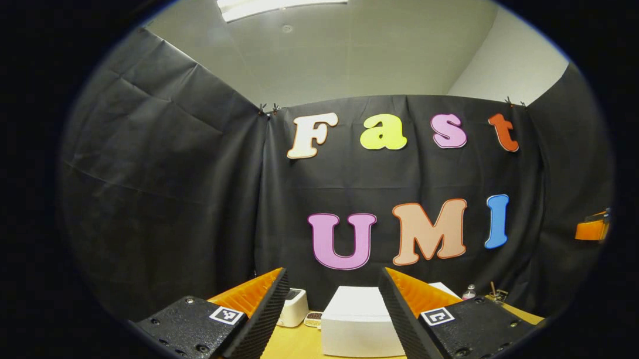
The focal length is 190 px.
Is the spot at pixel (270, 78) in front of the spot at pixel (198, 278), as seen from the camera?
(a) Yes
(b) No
(b) No
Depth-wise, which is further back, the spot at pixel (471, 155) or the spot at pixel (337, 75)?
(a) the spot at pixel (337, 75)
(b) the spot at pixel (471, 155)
(a) the spot at pixel (337, 75)
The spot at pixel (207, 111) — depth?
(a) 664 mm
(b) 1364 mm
(a) 664 mm
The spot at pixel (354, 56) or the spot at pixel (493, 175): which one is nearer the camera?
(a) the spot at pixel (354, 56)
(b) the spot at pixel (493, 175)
(b) the spot at pixel (493, 175)
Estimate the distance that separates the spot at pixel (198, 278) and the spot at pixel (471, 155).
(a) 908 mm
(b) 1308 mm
(b) 1308 mm
